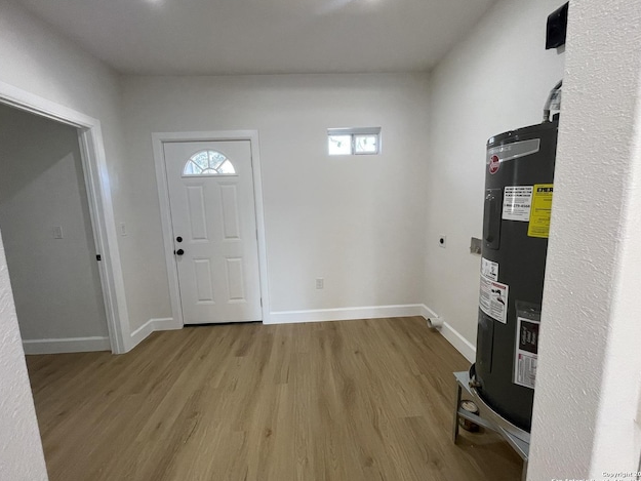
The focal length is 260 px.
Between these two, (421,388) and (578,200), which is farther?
(421,388)

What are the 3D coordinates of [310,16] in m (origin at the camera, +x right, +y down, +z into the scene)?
(-0.07, -1.52, 1.76)

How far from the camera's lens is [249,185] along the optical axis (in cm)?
266

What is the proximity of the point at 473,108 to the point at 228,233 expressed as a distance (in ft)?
8.01

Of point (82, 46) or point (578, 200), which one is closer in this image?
point (578, 200)

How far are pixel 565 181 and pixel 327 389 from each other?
183cm

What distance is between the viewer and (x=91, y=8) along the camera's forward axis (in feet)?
5.42

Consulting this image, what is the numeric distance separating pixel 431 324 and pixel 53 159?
3653mm

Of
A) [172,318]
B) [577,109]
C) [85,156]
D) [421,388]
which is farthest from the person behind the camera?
[172,318]

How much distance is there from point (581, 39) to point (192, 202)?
112 inches

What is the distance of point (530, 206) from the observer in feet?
3.01

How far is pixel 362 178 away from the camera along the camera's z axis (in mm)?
2689

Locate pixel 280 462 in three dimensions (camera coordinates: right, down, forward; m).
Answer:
(-0.20, 1.13, 1.34)

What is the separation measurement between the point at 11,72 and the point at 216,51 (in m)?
1.26

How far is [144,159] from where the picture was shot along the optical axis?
257 cm

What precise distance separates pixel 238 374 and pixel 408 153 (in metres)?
2.56

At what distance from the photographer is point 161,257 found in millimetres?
2708

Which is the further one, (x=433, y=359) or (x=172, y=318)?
(x=172, y=318)

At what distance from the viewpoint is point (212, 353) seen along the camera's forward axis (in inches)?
92.1

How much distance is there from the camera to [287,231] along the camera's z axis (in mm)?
2730

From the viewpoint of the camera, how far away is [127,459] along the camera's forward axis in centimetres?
139

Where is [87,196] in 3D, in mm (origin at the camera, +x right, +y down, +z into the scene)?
(-1959, -371, 2201)

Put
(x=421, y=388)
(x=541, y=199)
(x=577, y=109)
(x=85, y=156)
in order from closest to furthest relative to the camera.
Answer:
(x=577, y=109) → (x=541, y=199) → (x=421, y=388) → (x=85, y=156)
